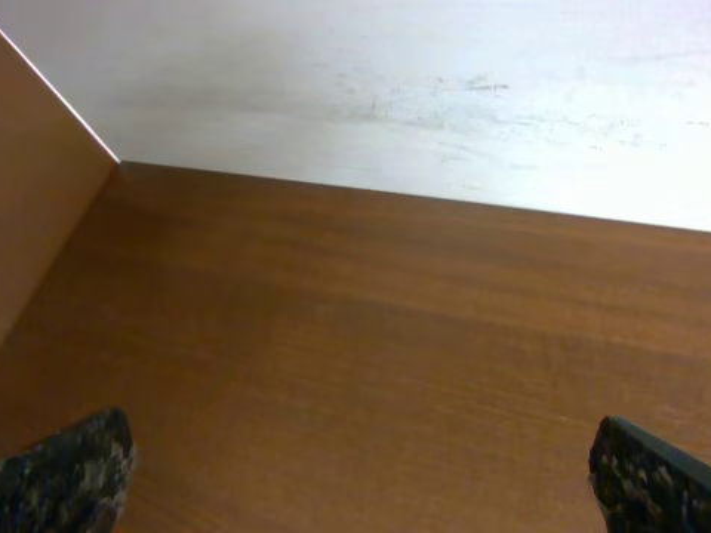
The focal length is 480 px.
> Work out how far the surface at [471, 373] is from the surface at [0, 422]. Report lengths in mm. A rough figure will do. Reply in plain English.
The 3D distance between the surface at [471, 373] and the surface at [0, 422] comes to 514 mm.
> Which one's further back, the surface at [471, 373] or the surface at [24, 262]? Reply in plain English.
Between the surface at [471, 373] and the surface at [24, 262], the more distant from the lens is the surface at [24, 262].
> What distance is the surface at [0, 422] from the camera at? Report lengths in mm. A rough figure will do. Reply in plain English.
In camera coordinates, the surface at [0, 422] has a depth of 537 mm.
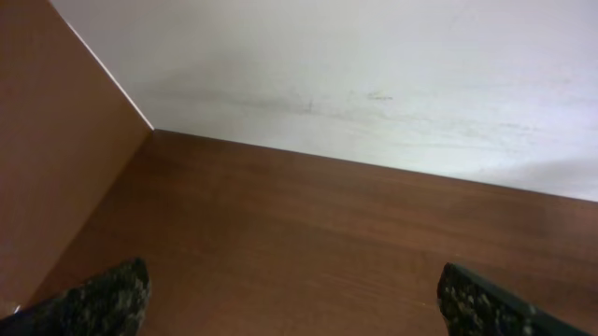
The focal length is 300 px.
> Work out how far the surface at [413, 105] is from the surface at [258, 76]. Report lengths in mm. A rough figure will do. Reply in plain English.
The 3D distance between the surface at [413, 105] and the surface at [258, 76] comes to 247 mm.
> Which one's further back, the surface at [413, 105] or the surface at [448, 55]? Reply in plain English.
Between the surface at [413, 105] and the surface at [448, 55], the more distant from the lens is the surface at [413, 105].
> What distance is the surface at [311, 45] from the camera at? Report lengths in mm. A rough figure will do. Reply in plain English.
In camera coordinates, the surface at [311, 45] has a depth of 415 mm.
